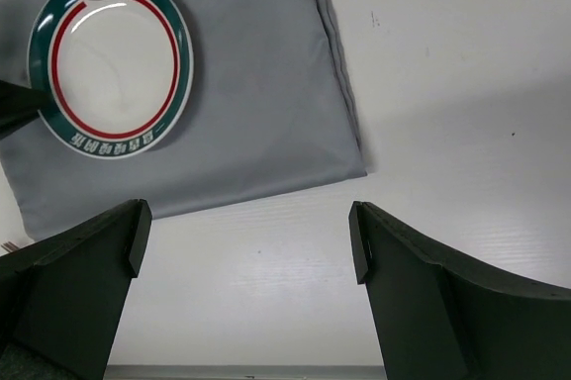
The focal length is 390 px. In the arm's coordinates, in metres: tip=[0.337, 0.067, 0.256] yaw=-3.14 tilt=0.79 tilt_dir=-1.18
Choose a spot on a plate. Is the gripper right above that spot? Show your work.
Plate: at (110, 50)
Where the gripper would land: (347, 145)
Offset right in the picture: about -0.267 m
Offset up in the picture: about 0.095 m
Picture right, in the arm's axes = (cos(yaw), sin(yaw)) = (cos(-3.14), sin(-3.14)) = (-1.000, -0.002)
Picture up, in the arm's axes = (-sin(yaw), cos(yaw)) = (0.002, -1.000)
Move = offset right * picture right + offset up * picture up = -0.267 * (-1.000, -0.002) + 0.095 * (0.002, -1.000) = (0.267, -0.094) m
New position = tip + move = (0.337, 0.067) + (0.267, -0.094) = (0.604, -0.027) m
Length of the move = sqrt(0.267^2 + (-0.094)^2) = 0.283 m
Lined up (within 0.02 m)? 0.283 >= 0.02, so no
